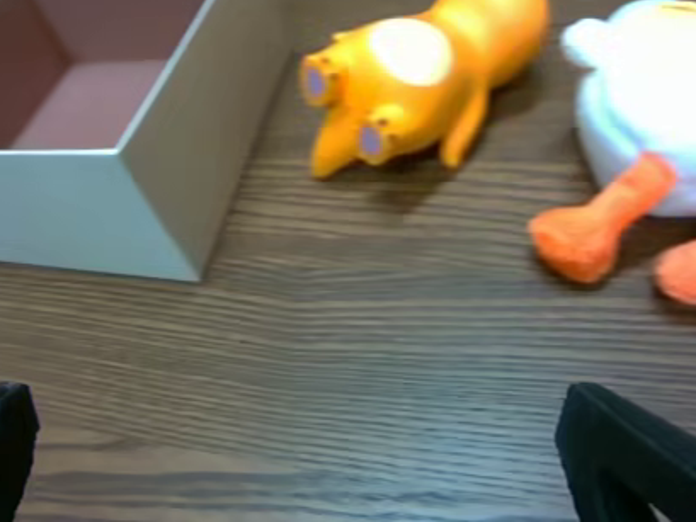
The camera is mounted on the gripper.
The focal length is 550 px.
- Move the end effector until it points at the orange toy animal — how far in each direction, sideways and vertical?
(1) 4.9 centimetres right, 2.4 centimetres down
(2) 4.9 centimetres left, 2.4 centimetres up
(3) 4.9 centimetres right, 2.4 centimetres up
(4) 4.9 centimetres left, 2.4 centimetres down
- (3)
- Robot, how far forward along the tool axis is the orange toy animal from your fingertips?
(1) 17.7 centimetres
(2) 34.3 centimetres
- (1)
